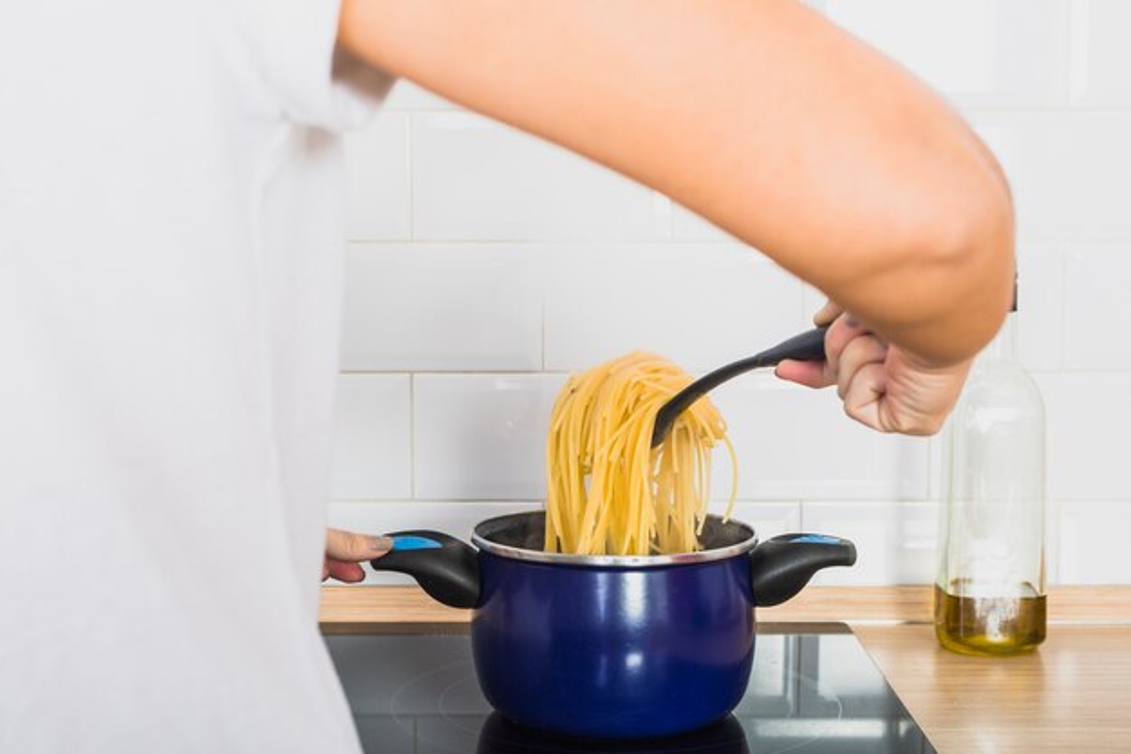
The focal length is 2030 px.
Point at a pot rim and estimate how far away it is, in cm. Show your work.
Position in the image: (609, 561)
Edges: (472, 539), (750, 550)
Span in the image = sqrt((750 - 472)**2 + (550 - 539)**2) = 278 px
Real span ~ 20.1 cm
Depth = focal length * real span / span in the image = 2030 * 20.1 / 278 = 146.8 cm
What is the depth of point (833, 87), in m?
0.918
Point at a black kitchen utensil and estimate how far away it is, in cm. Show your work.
Position in the image: (734, 369)
Edges: (653, 429), (826, 329)
Span in the image = sqrt((826 - 653)**2 + (429 - 329)**2) = 200 px
Real span ~ 13.0 cm
Depth = focal length * real span / span in the image = 2030 * 13.0 / 200 = 131.9 cm
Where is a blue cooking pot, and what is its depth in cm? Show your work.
Position in the image: (611, 621)
Edges: (373, 563), (850, 563)
Span in the image = 850 - 373 = 477 px
Real span ~ 33.3 cm
Depth = focal length * real span / span in the image = 2030 * 33.3 / 477 = 141.7 cm
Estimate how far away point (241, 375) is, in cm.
94.3
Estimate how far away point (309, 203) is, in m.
0.972
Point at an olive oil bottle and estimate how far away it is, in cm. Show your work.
Position in the image: (992, 512)
Edges: (985, 653), (1014, 306)
Span in the image = sqrt((1014 - 985)**2 + (653 - 306)**2) = 348 px
Real span ~ 28.5 cm
Depth = focal length * real span / span in the image = 2030 * 28.5 / 348 = 166.2 cm
